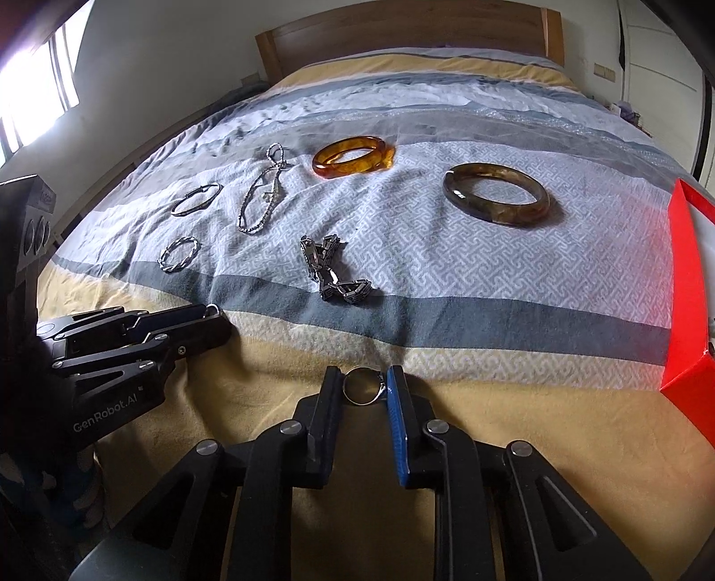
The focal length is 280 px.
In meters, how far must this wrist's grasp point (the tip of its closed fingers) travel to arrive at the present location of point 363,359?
0.021

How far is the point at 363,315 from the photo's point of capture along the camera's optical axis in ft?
0.408

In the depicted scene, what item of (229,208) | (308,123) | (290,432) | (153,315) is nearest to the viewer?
(290,432)

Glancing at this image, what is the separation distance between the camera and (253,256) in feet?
0.558

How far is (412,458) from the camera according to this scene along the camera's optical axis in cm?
6.9

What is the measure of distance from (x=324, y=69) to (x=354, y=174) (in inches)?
50.25

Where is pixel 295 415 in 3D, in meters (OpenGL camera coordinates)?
(-0.023, -0.037, -0.086)

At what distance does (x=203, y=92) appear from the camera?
1.264 meters

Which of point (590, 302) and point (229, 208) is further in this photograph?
point (229, 208)

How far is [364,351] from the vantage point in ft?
0.375

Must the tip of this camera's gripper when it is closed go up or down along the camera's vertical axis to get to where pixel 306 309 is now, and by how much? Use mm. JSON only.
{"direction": "up", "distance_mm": 34}

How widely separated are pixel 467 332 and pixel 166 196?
1.394 feet

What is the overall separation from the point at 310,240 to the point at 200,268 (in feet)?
0.291

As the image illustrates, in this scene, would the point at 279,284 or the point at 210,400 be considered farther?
the point at 279,284

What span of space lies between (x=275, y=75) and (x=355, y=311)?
2012mm

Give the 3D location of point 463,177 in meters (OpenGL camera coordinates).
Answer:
(0.073, 0.093, -0.177)

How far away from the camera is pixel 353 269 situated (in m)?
0.144

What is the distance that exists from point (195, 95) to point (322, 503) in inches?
87.44

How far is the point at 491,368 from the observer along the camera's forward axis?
9.6 centimetres

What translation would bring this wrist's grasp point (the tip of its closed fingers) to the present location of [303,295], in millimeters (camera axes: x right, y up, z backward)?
(-32, 41, -11)

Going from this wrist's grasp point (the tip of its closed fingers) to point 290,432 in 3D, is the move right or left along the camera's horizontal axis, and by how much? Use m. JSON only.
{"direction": "left", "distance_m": 0.023}

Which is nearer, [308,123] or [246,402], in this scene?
[246,402]

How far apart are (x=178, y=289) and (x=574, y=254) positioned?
25.3cm

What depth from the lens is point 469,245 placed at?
0.135m

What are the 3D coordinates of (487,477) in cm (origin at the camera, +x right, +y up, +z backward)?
(3.5, -5.0, -6.2)

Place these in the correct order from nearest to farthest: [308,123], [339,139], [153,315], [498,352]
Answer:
[498,352] < [153,315] < [339,139] < [308,123]

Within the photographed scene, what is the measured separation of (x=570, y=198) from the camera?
14.7 centimetres
